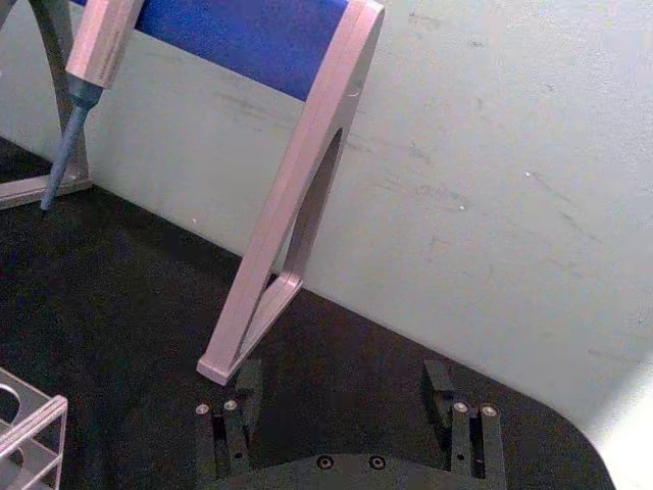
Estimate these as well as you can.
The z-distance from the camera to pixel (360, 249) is forty-two centimetres.
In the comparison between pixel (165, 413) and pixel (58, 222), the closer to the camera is pixel (165, 413).
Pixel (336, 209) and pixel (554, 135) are twenty-one centimetres apart.
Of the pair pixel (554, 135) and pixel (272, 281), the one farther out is pixel (272, 281).
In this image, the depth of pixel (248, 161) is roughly forty-three centimetres.
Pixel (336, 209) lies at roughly forty-one centimetres from the camera.
